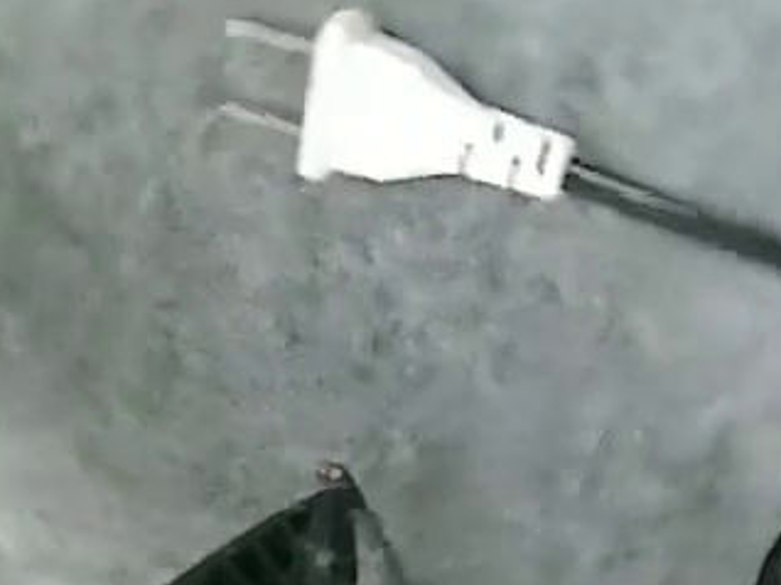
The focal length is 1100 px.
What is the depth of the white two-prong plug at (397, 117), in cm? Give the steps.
Actual size ≈ 2.0 cm
Edges: (393, 179), (403, 42)
Size in the image = sqrt((403 - 393)^2 + (179 - 42)^2) = 137 px
Depth = focal length * actual size / size in the image = 1100 * 2.0 / 137 = 16.1 cm
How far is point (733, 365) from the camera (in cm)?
17.2
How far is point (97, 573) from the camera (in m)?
0.222
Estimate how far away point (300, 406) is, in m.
0.194
